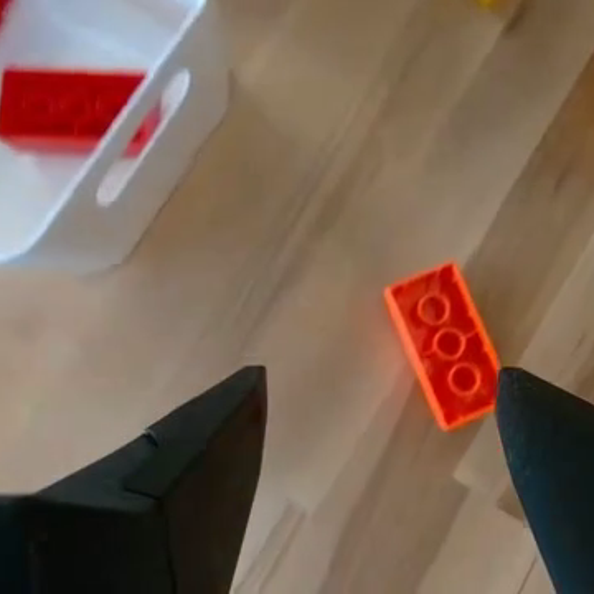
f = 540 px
1. how far till the fingertips are even with the orange-red block
A) 24.0 centimetres
B) 11.0 centimetres
C) 52.3 centimetres
D) 114.3 centimetres
B
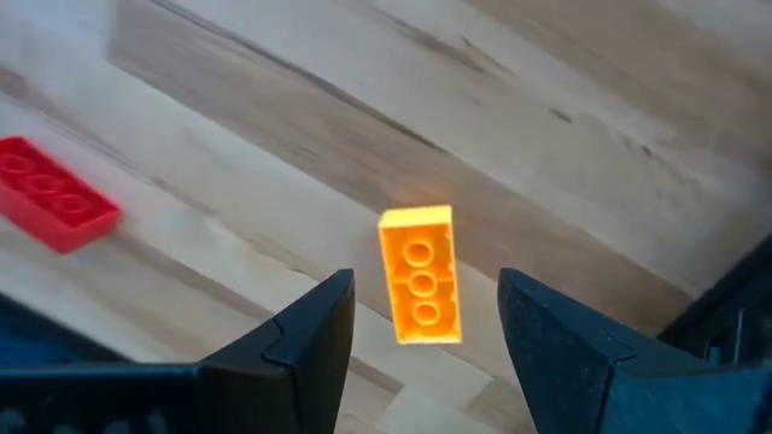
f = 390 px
2. how far till the fingertips are even with the orange block at (421, 276)
A) 2.8 centimetres
B) 5.9 centimetres
C) 12.3 centimetres
B
